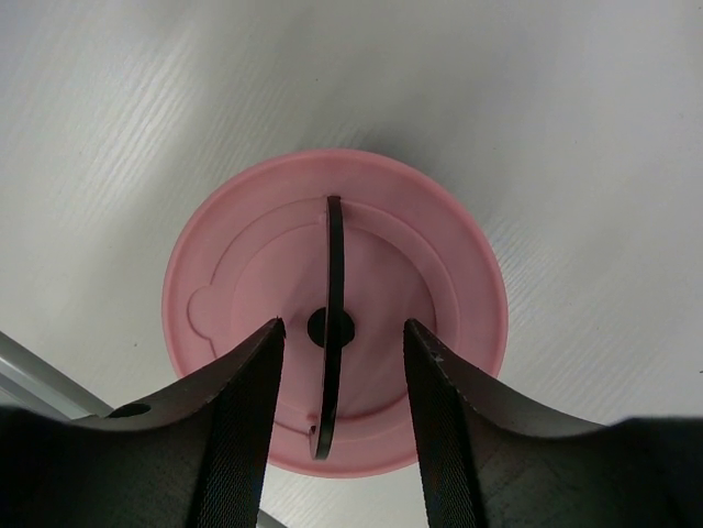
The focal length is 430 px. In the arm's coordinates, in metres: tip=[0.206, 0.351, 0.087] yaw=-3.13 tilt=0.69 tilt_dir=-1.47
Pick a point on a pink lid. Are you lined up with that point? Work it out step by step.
Pink lid: pixel (247, 264)
Spot straight below the gripper: (340, 326)
Gap right in the image: about -0.034 m
Gap up in the image: about 0.019 m
Image right, in the arm's axes = (cos(yaw), sin(yaw)) = (cos(-3.13), sin(-3.13)) = (-1.000, -0.012)
Image up, in the arm's axes = (-sin(yaw), cos(yaw)) = (0.012, -1.000)
Move = gap right * image right + gap up * image up = -0.034 * (-1.000, -0.012) + 0.019 * (0.012, -1.000) = (0.034, -0.019) m
Goal = tip + move = (0.206, 0.351) + (0.034, -0.019) = (0.240, 0.332) m
Length of the move = sqrt(0.034^2 + (-0.019)^2) = 0.039 m
Lined up (within 0.02 m)? 0.039 >= 0.02, so no
